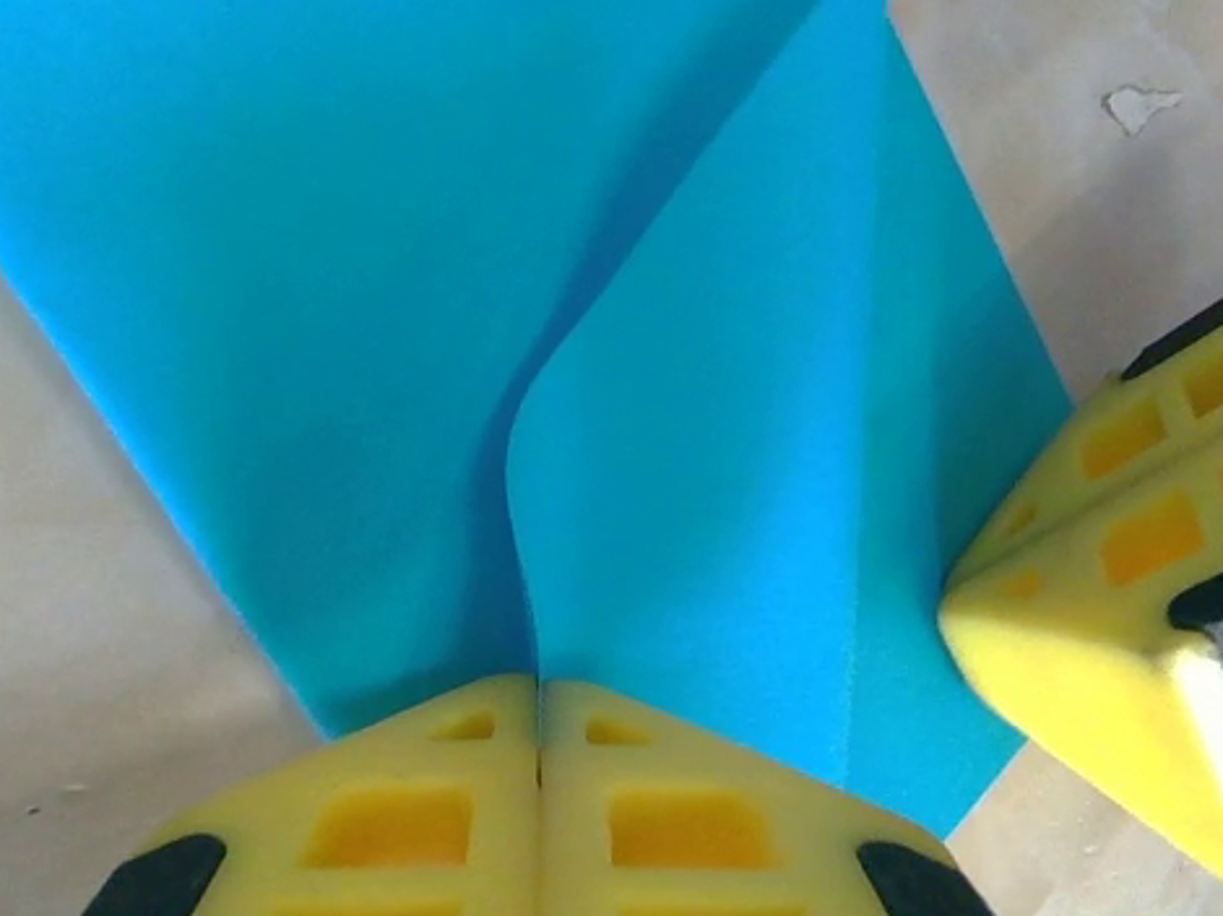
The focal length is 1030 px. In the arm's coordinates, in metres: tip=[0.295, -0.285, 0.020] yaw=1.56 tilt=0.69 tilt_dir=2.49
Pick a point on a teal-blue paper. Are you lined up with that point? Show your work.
Teal-blue paper: pixel (425, 105)
Going straight down, the gripper lands at: (511, 716)
Offset right in the image ≈ -0.011 m
Offset up in the image ≈ 0.058 m
Image right, in the arm's axes = (cos(yaw), sin(yaw)) = (cos(1.56), sin(1.56)) = (0.011, 1.000)
Image up, in the arm's axes = (-sin(yaw), cos(yaw)) = (-1.000, 0.011)
Move = offset right · image right + offset up · image up = -0.011 · (0.011, 1.000) + 0.058 · (-1.000, 0.011) = (-0.058, -0.010) m
Goal = tip + move = (0.295, -0.285) + (-0.058, -0.010) = (0.237, -0.295) m
Distance to move = √((-0.058)² + (-0.010)²) = 0.059 m
Lined up (within 0.02 m)? 0.059 ≥ 0.02, so no
